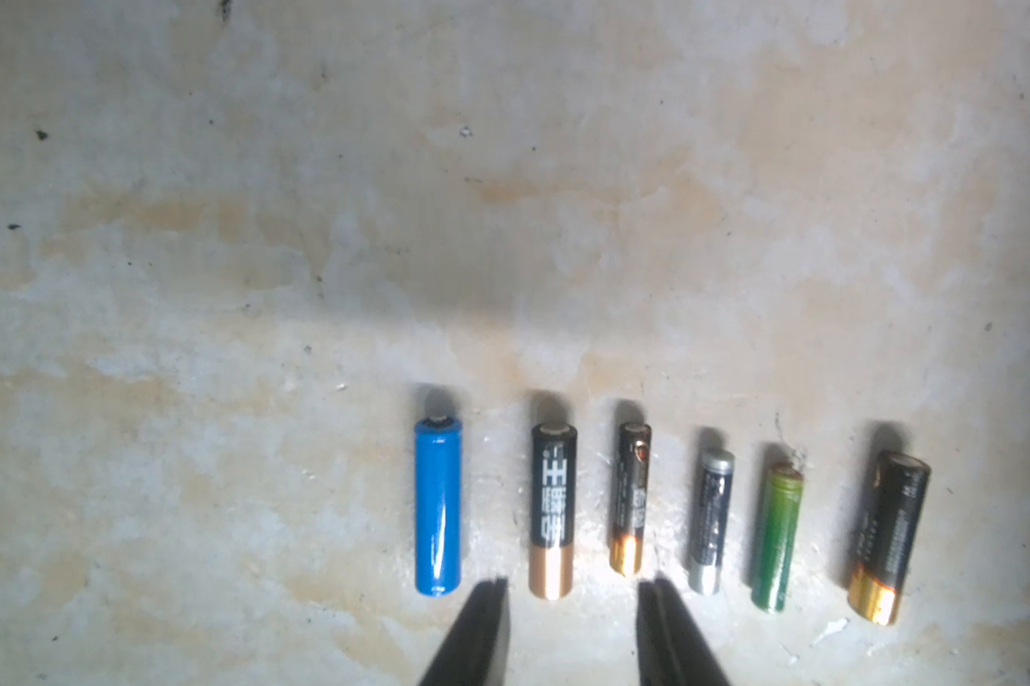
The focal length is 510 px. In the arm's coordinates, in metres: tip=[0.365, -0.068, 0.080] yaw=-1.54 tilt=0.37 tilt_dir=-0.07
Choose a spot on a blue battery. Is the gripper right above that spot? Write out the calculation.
Blue battery: at (440, 433)
Going straight down, the gripper lands at: (579, 480)
Offset right in the image ≈ -0.040 m
Offset up in the image ≈ 0.015 m
Image right, in the arm's axes = (cos(yaw), sin(yaw)) = (cos(-1.54), sin(-1.54)) = (0.031, -1.000)
Image up, in the arm's axes = (-sin(yaw), cos(yaw)) = (1.000, 0.031)
Move = offset right × image right + offset up × image up = -0.040 × (0.031, -1.000) + 0.015 × (1.000, 0.031) = (0.014, 0.040) m
Goal = tip + move = (0.365, -0.068) + (0.014, 0.040) = (0.379, -0.028) m
Distance to move = √(0.014² + 0.040²) = 0.042 m
Lined up (within 0.02 m)? 0.042 ≥ 0.02, so no
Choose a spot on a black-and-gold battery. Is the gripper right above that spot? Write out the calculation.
Black-and-gold battery: at (631, 464)
Going straight down, the gripper lands at: (579, 480)
Offset right in the image ≈ 0.015 m
Offset up in the image ≈ 0.005 m
Image right, in the arm's axes = (cos(yaw), sin(yaw)) = (cos(-1.54), sin(-1.54)) = (0.031, -1.000)
Image up, in the arm's axes = (-sin(yaw), cos(yaw)) = (1.000, 0.031)
Move = offset right × image right + offset up × image up = 0.015 × (0.031, -1.000) + 0.005 × (1.000, 0.031) = (0.005, -0.015) m
Goal = tip + move = (0.365, -0.068) + (0.005, -0.015) = (0.370, -0.083) m
Distance to move = √(0.005² + (-0.015)²) = 0.016 m
Lined up (within 0.02 m)? 0.016 < 0.02, so yes
